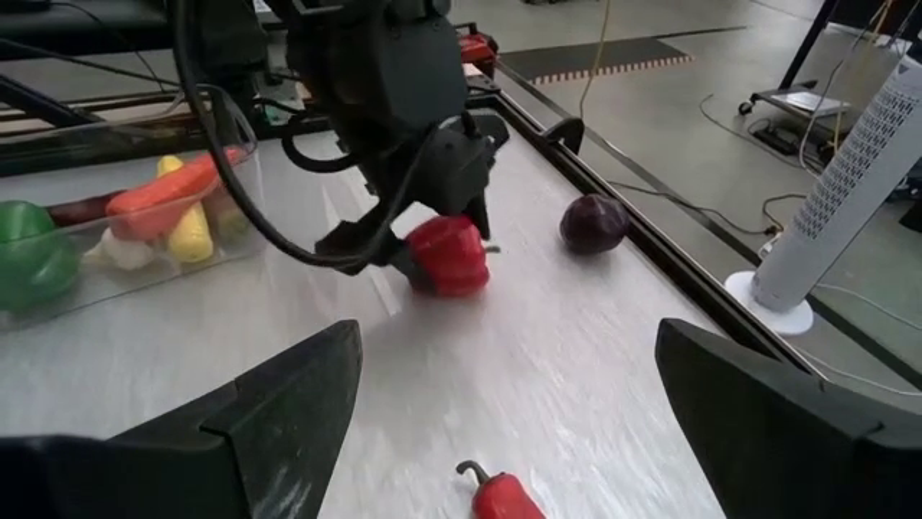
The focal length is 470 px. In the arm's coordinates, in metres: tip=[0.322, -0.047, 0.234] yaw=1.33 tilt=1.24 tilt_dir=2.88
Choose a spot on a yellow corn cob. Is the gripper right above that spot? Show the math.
Yellow corn cob: at (190, 245)
Where the gripper would land: below the picture
Offset right in the picture ~ -0.248 m
Offset up in the picture ~ 0.257 m
Picture right, in the arm's axes = (cos(yaw), sin(yaw)) = (cos(1.33), sin(1.33)) = (0.238, 0.971)
Picture up, in the arm's axes = (-sin(yaw), cos(yaw)) = (-0.971, 0.238)
Move = offset right * picture right + offset up * picture up = -0.248 * (0.238, 0.971) + 0.257 * (-0.971, 0.238) = (-0.309, -0.180) m
Target = tip + move = (0.322, -0.047) + (-0.309, -0.180) = (0.013, -0.227) m
Distance to move = sqrt((-0.309)**2 + (-0.180)**2) = 0.358 m
Lined up (within 0.02 m)? 0.358 >= 0.02, so no
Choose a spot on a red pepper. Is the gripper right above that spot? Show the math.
Red pepper: at (447, 245)
Where the gripper would land: below the picture
Offset right in the picture ~ -0.019 m
Offset up in the picture ~ 0.236 m
Picture right, in the arm's axes = (cos(yaw), sin(yaw)) = (cos(1.33), sin(1.33)) = (0.238, 0.971)
Picture up, in the arm's axes = (-sin(yaw), cos(yaw)) = (-0.971, 0.238)
Move = offset right * picture right + offset up * picture up = -0.019 * (0.238, 0.971) + 0.236 * (-0.971, 0.238) = (-0.234, 0.038) m
Target = tip + move = (0.322, -0.047) + (-0.234, 0.038) = (0.088, -0.009) m
Distance to move = sqrt((-0.234)**2 + 0.038**2) = 0.237 m
Lined up (within 0.02 m)? 0.237 >= 0.02, so no
